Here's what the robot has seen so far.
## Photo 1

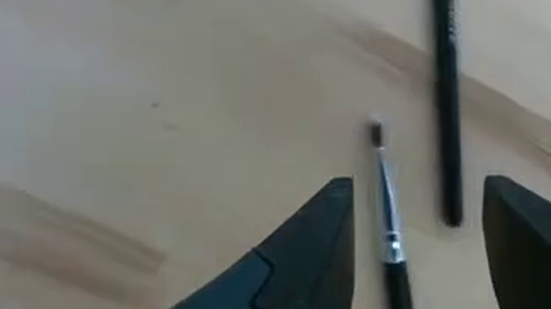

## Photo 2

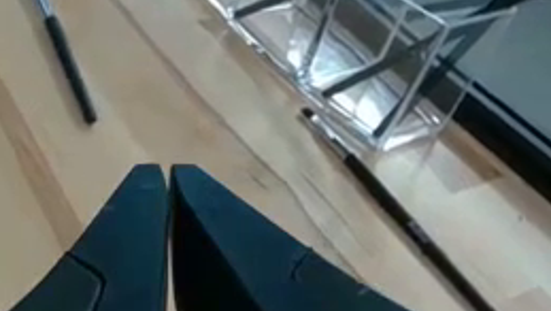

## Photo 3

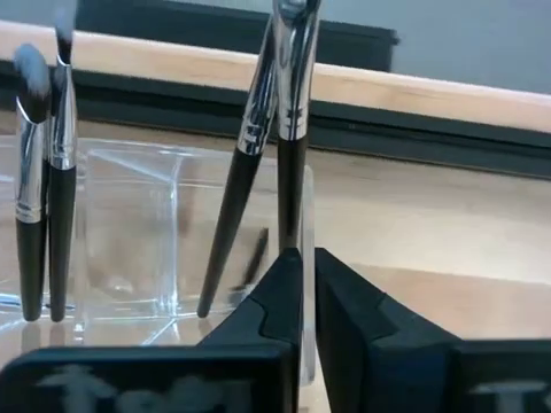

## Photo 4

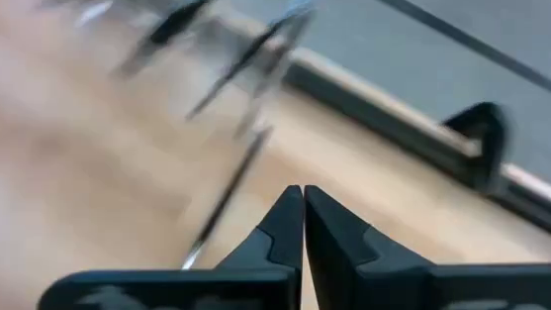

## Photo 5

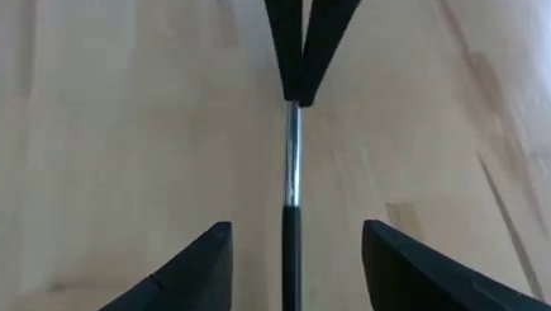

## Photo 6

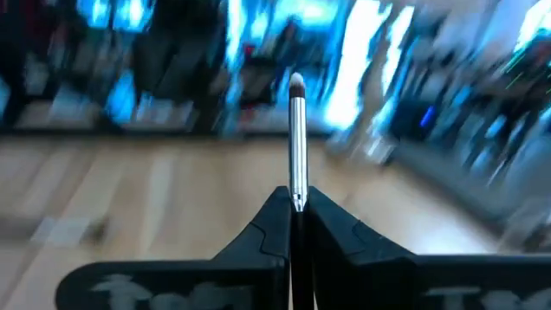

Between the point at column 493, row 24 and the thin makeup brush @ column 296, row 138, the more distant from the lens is the point at column 493, row 24.
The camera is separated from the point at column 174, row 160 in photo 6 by 18.7 in.
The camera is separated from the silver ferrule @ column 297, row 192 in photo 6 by 3.7 in.
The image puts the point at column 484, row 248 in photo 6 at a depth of 13.9 in.
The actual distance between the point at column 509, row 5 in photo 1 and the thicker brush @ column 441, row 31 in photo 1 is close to 0.9 in.
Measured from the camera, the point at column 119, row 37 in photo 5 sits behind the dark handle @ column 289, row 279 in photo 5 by 1.6 in.
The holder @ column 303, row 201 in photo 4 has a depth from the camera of 3.6 in.
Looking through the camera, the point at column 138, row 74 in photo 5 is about 6.8 in away.
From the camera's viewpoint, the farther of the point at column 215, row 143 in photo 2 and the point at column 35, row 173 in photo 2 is the point at column 215, row 143 in photo 2.
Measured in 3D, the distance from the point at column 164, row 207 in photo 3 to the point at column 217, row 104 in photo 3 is 2.2 in.
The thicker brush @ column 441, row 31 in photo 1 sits 5.6 in from the camera.
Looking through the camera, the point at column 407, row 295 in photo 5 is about 3.2 in away.
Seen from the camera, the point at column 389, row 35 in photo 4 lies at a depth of 41.2 in.
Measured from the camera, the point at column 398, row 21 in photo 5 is 7.7 in away.
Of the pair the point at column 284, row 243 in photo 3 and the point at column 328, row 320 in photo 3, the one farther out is the point at column 284, row 243 in photo 3.
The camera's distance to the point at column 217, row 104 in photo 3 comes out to 6.8 in.
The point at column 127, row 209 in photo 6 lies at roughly 13.4 in from the camera.
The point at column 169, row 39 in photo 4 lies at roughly 10.6 in from the camera.
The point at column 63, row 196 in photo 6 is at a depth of 13.7 in.
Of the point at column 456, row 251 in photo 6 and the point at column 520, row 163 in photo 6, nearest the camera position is the point at column 456, row 251 in photo 6.
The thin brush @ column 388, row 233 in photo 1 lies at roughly 5.8 in from the camera.
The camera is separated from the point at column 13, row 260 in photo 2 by 10.0 in.
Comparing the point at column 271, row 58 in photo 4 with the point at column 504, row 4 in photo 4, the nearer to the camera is the point at column 271, row 58 in photo 4.
